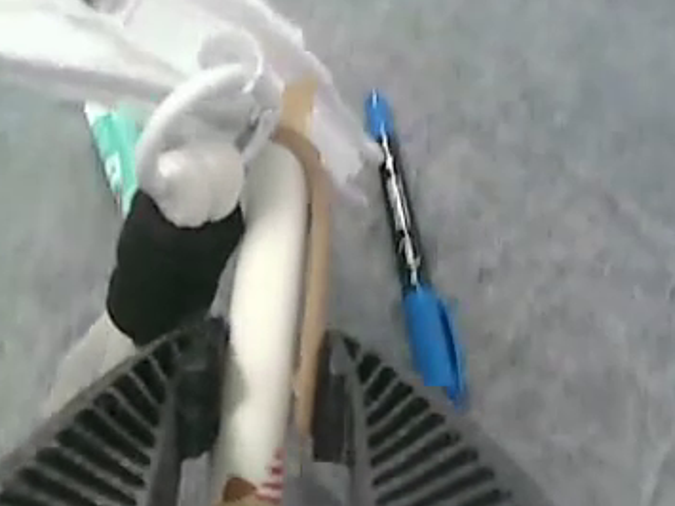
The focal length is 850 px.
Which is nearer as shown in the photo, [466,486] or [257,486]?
[466,486]

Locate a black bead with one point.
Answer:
[172, 259]

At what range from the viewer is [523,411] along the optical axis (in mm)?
321

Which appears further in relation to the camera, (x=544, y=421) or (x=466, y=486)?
(x=544, y=421)

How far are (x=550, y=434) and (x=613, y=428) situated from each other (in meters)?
0.023

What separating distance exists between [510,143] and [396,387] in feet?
0.971

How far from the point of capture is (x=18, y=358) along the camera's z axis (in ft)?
1.040

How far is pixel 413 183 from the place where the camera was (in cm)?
37.5

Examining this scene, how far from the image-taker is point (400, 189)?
36.8 centimetres

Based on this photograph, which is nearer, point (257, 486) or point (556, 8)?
point (257, 486)

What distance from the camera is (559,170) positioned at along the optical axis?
0.386m

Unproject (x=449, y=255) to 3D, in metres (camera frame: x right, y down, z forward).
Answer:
(0.046, 0.001, 0.356)

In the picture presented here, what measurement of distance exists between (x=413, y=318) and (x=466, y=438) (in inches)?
8.92

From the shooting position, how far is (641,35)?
440mm

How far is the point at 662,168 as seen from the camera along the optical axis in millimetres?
391

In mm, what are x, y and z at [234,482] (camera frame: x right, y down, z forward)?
(-15, 32, 124)

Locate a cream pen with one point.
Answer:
(267, 269)

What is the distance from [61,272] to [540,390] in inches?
7.45

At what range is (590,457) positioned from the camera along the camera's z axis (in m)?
0.313
